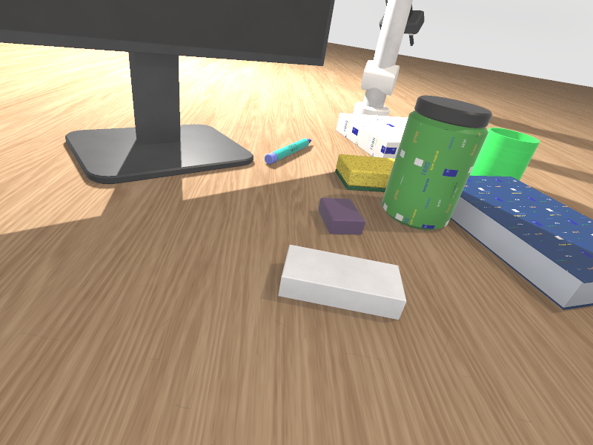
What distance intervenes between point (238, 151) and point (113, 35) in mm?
201

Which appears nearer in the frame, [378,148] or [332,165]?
[332,165]

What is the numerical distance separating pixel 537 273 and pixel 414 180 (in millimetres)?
150

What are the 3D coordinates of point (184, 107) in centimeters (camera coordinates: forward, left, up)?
(70.4, 23.3, 23.7)

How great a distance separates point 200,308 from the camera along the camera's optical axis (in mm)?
249

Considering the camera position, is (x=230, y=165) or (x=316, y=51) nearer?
(x=230, y=165)

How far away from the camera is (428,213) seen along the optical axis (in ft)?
1.27

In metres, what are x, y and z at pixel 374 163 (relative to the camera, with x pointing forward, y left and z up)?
(0.494, -0.114, 0.086)

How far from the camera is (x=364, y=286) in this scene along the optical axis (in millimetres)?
265

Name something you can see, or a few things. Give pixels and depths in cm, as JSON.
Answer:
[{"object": "sponge", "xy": [364, 172], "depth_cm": 46.1}, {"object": "jar", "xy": [434, 161], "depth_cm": 35.8}, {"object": "box", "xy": [342, 282], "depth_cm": 26.5}, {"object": "marker", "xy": [286, 150], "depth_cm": 53.4}]

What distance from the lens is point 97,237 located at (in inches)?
11.85

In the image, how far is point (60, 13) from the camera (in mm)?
348

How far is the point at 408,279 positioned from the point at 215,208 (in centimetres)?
21.4

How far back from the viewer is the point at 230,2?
446 mm

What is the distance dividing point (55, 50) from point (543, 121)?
5.609ft

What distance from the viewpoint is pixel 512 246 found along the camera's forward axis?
14.22 inches

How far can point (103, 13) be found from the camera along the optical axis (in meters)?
0.37
